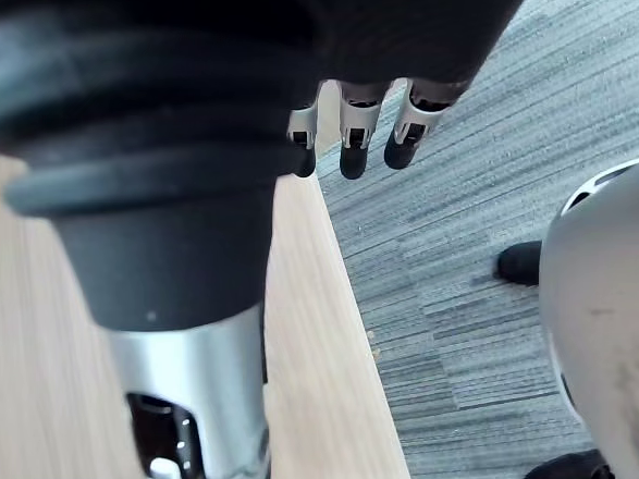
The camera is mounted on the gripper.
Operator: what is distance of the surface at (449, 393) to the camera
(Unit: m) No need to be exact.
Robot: about 0.57 m
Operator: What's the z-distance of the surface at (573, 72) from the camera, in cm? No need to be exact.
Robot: about 55 cm
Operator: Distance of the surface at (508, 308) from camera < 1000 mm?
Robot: yes
